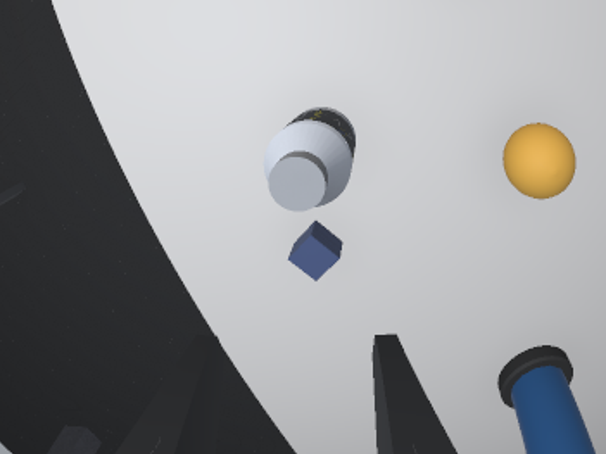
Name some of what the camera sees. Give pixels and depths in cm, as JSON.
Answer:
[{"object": "ball", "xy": [539, 161], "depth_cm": 22.3}, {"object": "bottle", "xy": [304, 166], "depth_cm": 19.4}, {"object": "block", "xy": [316, 251], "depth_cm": 30.6}]

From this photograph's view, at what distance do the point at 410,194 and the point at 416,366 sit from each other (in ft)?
0.64

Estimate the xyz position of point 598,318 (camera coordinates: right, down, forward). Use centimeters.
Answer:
(31.4, 9.1, 31.9)

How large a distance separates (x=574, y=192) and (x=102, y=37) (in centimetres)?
43.1

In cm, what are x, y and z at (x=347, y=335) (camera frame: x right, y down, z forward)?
(4.5, 10.9, 37.6)

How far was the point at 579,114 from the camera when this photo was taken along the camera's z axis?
0.25m

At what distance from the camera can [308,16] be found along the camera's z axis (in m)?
0.26

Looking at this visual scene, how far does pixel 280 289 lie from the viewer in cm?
36.5

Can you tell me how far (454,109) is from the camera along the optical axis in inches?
10.63

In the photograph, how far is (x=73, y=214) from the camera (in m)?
1.33

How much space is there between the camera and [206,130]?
0.31 meters

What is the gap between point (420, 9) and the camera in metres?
0.24

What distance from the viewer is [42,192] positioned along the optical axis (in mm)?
1308
